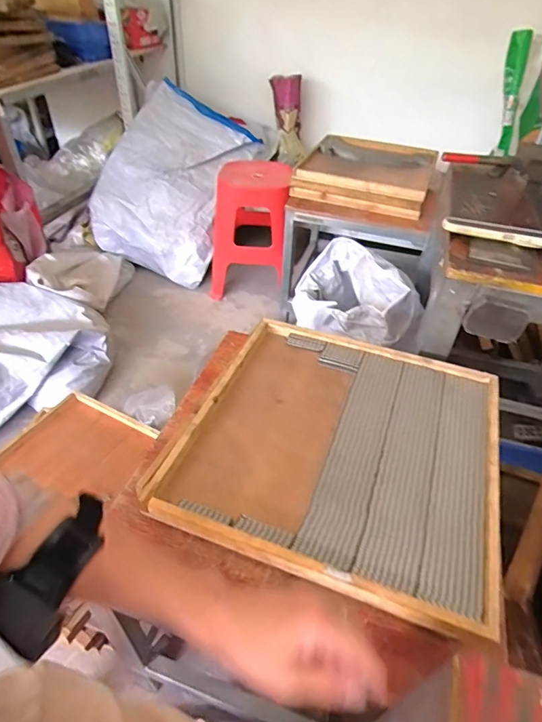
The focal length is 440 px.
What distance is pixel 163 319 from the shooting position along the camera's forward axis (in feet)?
5.866

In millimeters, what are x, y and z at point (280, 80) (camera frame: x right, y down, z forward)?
(43, -1265, 1948)

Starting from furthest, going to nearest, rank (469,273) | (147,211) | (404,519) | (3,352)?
(147,211) → (3,352) → (469,273) → (404,519)

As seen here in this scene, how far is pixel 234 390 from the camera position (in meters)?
0.696

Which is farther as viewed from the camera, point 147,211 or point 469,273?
point 147,211

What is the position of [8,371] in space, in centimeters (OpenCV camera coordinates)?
(-72.9, 3.0, 122.3)

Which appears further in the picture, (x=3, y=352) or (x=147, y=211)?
(x=147, y=211)

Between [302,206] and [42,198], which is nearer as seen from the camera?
[302,206]

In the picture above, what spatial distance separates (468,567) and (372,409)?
239mm

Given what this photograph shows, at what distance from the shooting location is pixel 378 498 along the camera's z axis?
54.4 centimetres

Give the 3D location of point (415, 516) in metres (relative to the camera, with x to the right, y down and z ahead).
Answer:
(0.175, 0.188, 0.528)

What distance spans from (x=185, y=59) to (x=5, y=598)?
2401 mm

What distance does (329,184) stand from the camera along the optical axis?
4.363 feet

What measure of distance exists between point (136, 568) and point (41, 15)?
67.73 inches

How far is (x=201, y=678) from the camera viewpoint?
0.765 meters

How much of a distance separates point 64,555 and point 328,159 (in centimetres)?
147.3

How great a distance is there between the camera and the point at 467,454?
0.593 meters

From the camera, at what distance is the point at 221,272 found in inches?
69.31

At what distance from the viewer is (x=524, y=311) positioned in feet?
2.122

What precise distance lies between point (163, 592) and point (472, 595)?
32.1 cm

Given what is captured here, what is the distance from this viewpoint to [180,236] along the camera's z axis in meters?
1.772

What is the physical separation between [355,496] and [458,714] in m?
0.284

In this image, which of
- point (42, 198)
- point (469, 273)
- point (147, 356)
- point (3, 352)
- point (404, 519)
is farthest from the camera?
point (42, 198)
